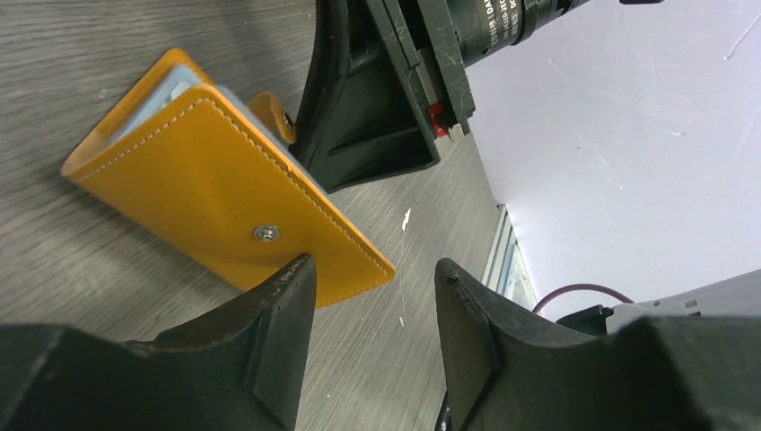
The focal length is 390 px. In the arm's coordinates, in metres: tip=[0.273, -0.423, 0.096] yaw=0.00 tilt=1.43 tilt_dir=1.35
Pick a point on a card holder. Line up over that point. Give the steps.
Card holder: at (196, 175)
Spot straight below the gripper: (360, 267)
Offset right in the picture: about -0.063 m
Offset up in the picture: about 0.015 m
Picture right, in the arm's axes = (cos(yaw), sin(yaw)) = (cos(0.00), sin(0.00)) = (1.000, 0.000)
Picture up, in the arm's axes = (-sin(yaw), cos(yaw)) = (0.000, 1.000)
Move = offset right * picture right + offset up * picture up = -0.063 * (1.000, 0.000) + 0.015 * (0.000, 1.000) = (-0.063, 0.015) m
New position = tip + move = (0.273, -0.423) + (-0.063, 0.015) = (0.210, -0.408) m
Distance to move = sqrt((-0.063)^2 + 0.015^2) = 0.065 m
Lined up already (within 0.02 m)? 0.065 >= 0.02, so no
